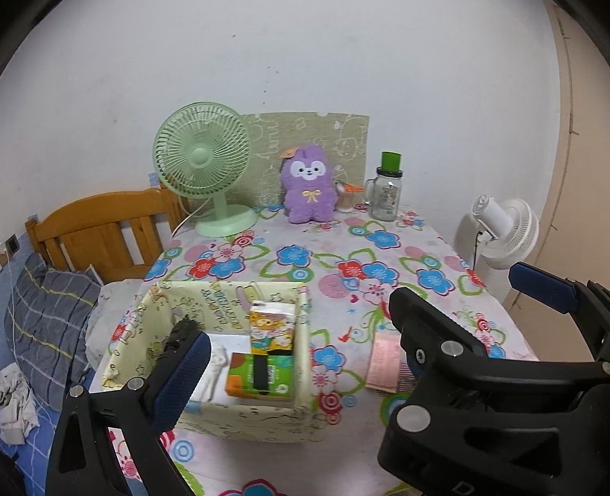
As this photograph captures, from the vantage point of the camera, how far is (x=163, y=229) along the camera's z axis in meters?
0.723

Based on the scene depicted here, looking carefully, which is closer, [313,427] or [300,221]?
[313,427]

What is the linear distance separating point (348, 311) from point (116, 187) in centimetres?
81.6

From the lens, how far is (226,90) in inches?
21.51

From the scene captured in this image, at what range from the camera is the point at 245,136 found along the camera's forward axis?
454 millimetres

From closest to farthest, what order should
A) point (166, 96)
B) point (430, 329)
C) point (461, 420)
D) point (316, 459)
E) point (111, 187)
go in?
point (461, 420) → point (430, 329) → point (316, 459) → point (166, 96) → point (111, 187)

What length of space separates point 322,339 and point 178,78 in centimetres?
74.7

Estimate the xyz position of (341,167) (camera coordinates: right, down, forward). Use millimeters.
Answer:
(110, -244, 704)

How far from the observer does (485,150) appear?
2.226 ft

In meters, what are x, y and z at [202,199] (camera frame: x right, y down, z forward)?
(-0.320, -0.154, 0.700)

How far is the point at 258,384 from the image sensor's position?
22.0 centimetres

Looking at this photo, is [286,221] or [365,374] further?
[286,221]

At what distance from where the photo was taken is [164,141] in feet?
1.317

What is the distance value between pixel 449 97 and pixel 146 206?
104.8 cm

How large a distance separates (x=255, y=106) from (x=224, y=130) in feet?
0.742

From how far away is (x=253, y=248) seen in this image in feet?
1.707

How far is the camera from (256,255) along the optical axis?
49.6 cm

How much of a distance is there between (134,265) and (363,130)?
93.9cm

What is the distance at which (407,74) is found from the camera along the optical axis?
550 millimetres

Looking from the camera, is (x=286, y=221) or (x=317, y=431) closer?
(x=317, y=431)

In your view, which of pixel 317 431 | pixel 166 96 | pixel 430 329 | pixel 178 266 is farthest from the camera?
pixel 166 96

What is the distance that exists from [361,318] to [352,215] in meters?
0.381

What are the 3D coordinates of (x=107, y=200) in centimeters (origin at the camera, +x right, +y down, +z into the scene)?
(-66.8, -17.5, 60.9)
